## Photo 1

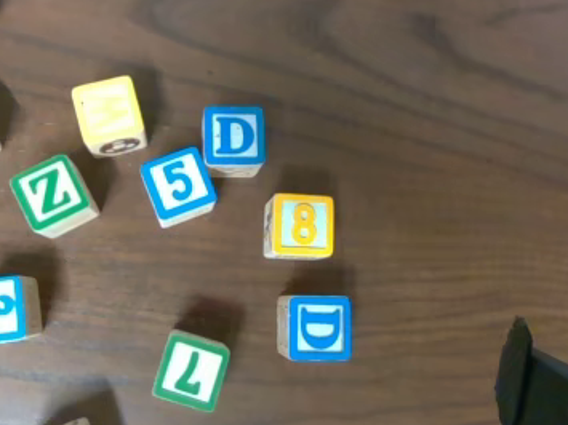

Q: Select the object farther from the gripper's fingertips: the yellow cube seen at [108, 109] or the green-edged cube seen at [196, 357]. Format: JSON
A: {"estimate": "yellow cube"}
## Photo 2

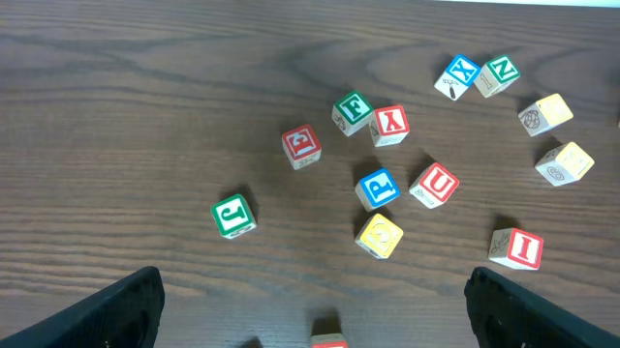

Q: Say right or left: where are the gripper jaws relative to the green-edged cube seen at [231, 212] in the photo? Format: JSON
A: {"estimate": "right"}
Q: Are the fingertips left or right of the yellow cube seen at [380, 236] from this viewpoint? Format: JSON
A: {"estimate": "left"}
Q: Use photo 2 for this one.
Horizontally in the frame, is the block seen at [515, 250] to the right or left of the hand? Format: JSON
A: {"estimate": "right"}
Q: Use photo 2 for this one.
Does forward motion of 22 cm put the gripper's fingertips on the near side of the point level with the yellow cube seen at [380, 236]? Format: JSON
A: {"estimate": false}
